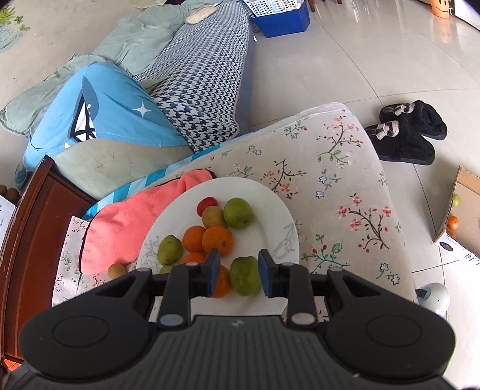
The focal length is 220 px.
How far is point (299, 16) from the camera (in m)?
1.045
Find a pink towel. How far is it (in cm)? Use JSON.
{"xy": [129, 228], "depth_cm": 30.7}
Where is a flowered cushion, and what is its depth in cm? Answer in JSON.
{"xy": [345, 186], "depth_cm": 20.8}
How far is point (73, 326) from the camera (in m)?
0.043
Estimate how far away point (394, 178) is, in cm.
47.9
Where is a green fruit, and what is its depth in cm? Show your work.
Position in the image: (244, 280)
Edge pixels: (241, 256), (247, 296)
Apparent span = √((247 - 241)² + (296 - 256)²) = 40 px
Actual span ≈ 3.5 cm
Depth = focal length · actual span / apparent span = 220 · 3.5 / 40 = 19.2 cm
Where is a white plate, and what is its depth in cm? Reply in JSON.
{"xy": [270, 207], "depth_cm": 22.2}
